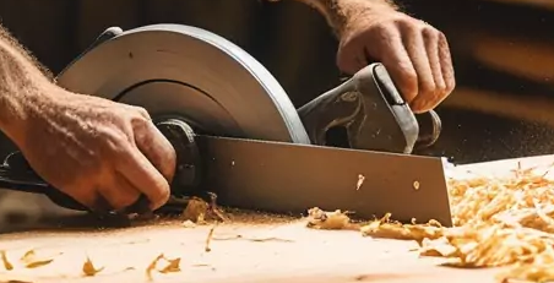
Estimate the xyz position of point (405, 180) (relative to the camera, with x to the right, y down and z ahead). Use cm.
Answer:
(17, 5, 245)

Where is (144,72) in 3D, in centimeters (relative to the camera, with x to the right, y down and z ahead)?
(-18, -10, 263)

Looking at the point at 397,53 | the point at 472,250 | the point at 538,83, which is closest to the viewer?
the point at 472,250

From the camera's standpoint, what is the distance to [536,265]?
2.10 metres

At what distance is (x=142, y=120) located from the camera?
7.98ft

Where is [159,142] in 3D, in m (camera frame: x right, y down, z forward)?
(-0.15, 0.00, 2.44)

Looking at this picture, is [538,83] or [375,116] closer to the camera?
[375,116]

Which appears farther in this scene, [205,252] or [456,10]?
[456,10]

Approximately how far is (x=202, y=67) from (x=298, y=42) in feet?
10.3

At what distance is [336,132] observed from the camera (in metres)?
2.83

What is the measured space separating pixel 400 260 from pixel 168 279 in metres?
0.29

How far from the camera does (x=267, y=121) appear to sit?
99.9 inches

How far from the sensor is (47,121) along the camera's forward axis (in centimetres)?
241

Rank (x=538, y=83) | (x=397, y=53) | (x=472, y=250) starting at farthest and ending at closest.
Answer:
1. (x=538, y=83)
2. (x=397, y=53)
3. (x=472, y=250)

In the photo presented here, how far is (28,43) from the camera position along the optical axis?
20.0ft

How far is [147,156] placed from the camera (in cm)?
244

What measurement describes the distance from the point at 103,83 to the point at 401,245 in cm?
58

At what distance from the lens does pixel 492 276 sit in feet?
6.89

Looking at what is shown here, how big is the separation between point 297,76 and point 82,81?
3.01 m

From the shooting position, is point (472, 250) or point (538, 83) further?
point (538, 83)

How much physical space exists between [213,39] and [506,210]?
0.46 m

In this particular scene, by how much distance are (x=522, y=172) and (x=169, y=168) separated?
0.63 m

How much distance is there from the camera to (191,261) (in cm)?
222
